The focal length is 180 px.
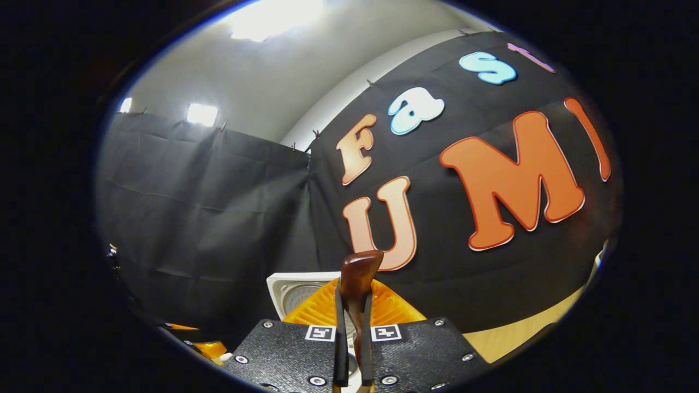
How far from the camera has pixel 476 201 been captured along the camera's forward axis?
1.214 ft

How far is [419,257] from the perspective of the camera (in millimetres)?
452

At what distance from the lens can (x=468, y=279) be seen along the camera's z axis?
337mm

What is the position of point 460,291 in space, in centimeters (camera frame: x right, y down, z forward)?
(29.3, 27.8, 34.5)

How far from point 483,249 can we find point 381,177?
16.75 inches

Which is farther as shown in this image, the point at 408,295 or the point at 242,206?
the point at 242,206

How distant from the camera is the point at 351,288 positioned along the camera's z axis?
10.2cm

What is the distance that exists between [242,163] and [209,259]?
29.16 inches

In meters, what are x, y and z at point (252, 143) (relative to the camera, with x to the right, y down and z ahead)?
(-0.744, -0.487, 1.113)

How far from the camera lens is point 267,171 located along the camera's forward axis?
1138mm

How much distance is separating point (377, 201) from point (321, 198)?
39.5 cm

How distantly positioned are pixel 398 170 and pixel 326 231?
1.605ft

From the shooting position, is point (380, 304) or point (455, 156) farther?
point (455, 156)

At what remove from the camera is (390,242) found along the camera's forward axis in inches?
21.27

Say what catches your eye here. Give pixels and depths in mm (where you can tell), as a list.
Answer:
- cooker lid (289, 292)
- spoon handle (358, 278): 101 mm

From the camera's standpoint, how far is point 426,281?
16.62 inches

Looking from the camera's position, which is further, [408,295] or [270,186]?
[270,186]

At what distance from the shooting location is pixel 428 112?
1.635 ft
